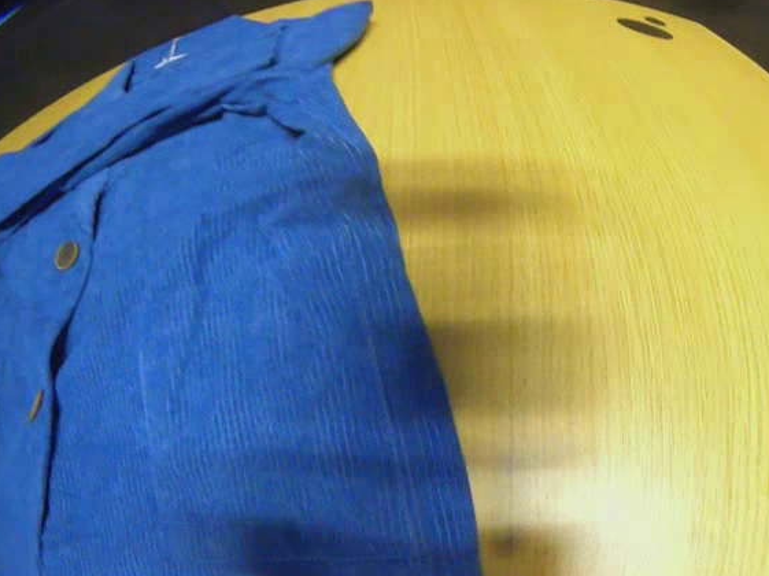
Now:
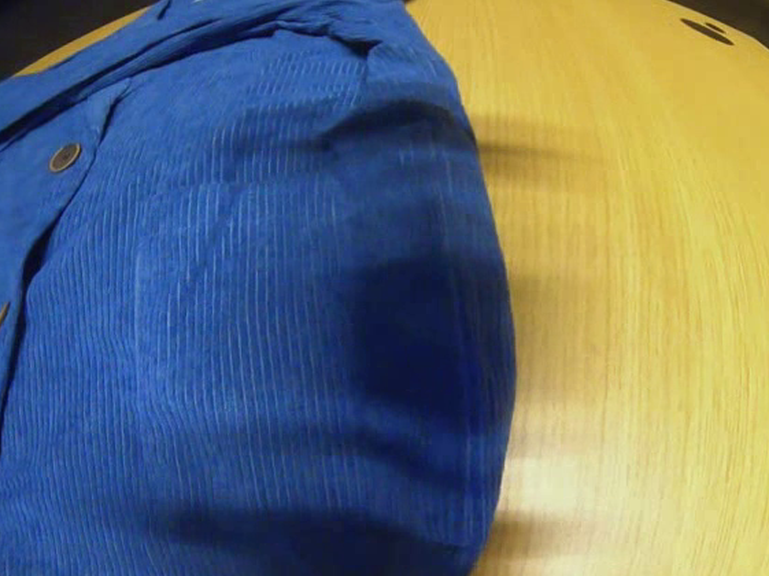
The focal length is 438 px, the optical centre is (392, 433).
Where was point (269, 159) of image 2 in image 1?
[225, 262]
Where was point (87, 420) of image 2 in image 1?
[114, 483]
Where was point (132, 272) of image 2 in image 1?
[134, 366]
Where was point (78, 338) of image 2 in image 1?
[100, 418]
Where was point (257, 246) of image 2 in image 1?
[222, 343]
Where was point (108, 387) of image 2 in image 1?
[128, 457]
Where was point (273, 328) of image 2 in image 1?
[240, 410]
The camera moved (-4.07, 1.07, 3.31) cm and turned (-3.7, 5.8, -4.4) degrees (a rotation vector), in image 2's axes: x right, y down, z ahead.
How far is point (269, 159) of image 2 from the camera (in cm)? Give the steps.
Match in image 1: (225, 262)
Lens distortion: too large to triangulate
Depth ≈ 13.1 cm
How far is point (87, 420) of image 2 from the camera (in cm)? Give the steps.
Match in image 1: (114, 483)
Lens distortion: too large to triangulate
Depth ≈ 13.9 cm
